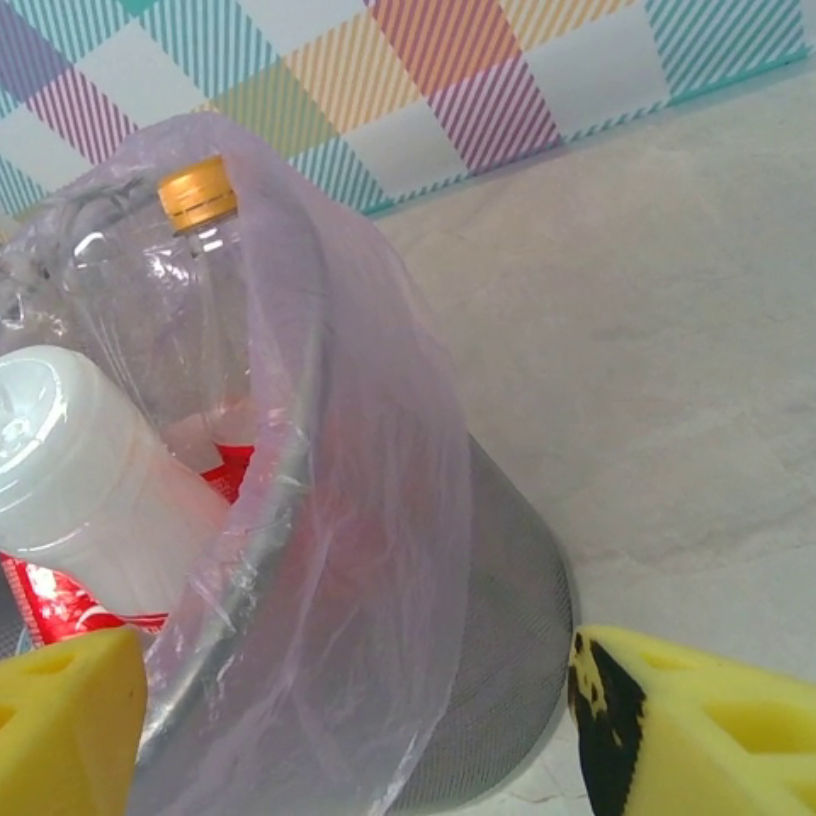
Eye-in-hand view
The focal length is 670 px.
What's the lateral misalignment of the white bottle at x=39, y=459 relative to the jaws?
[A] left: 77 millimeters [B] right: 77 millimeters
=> A
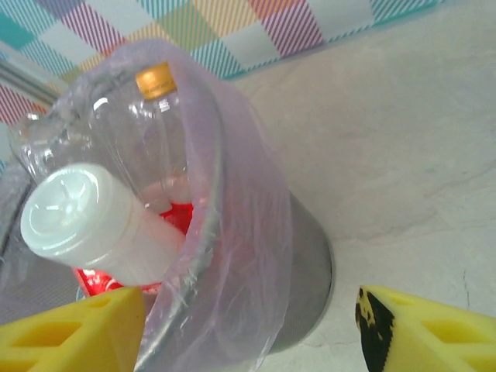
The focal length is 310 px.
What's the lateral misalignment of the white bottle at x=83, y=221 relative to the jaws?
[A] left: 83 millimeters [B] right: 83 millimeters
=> A
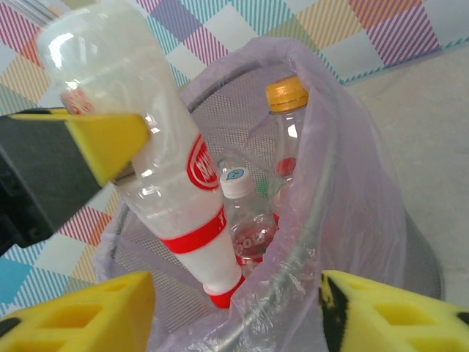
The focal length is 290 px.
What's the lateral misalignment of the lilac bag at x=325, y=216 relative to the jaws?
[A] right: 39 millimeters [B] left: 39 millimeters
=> A
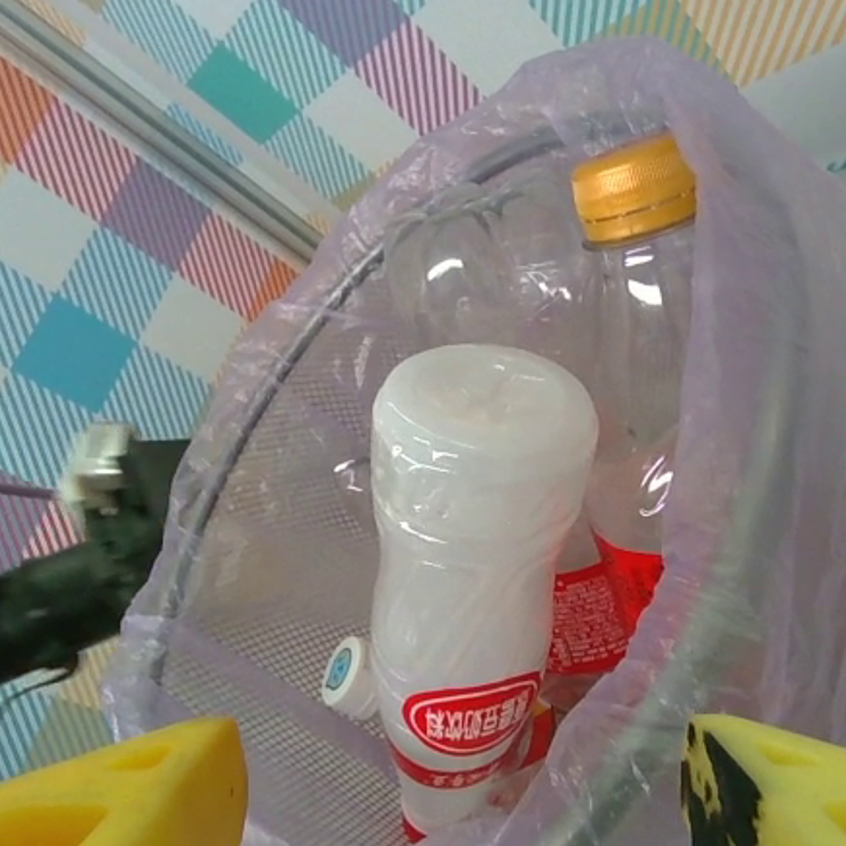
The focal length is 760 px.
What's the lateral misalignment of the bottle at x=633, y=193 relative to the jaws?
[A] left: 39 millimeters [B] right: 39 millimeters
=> B
